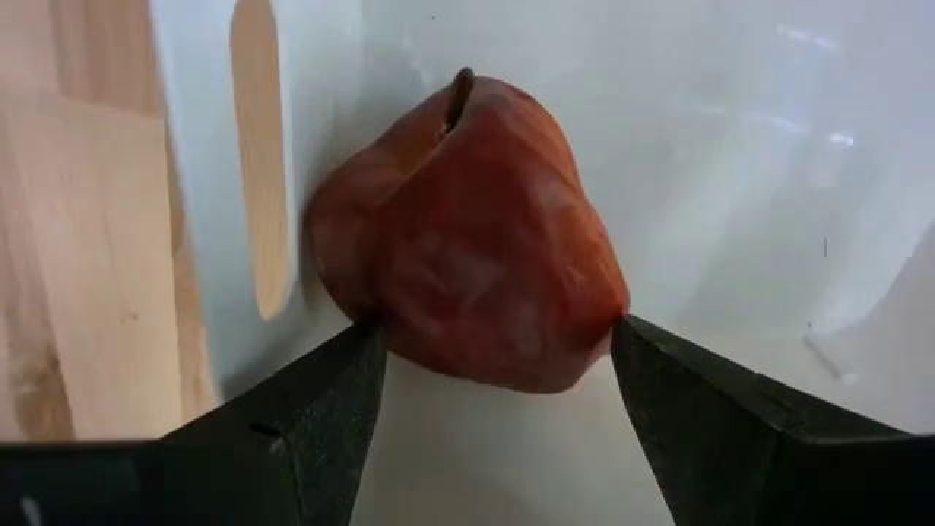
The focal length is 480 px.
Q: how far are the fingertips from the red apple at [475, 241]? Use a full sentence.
The straight-line distance between the gripper tips and the red apple at [475, 241] is 24 millimetres.

